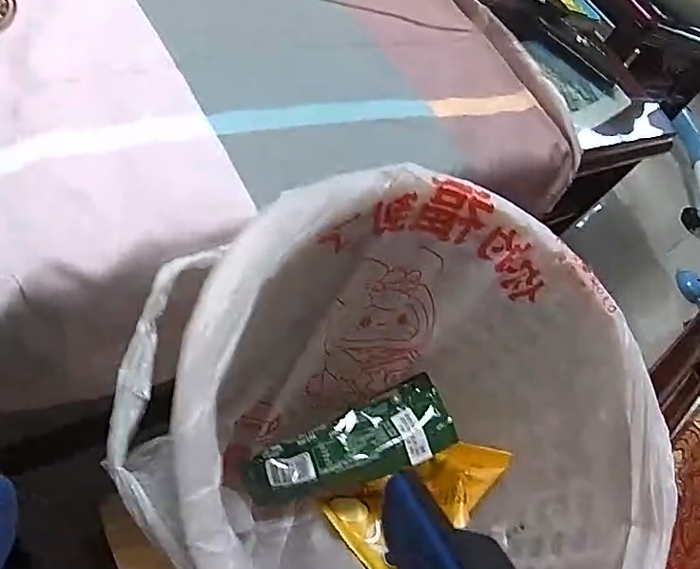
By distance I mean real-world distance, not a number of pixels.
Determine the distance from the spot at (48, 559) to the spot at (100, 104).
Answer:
48.0 cm.
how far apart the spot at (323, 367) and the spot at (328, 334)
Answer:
2.8 cm.
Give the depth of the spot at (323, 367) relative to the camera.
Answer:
35.7 cm.
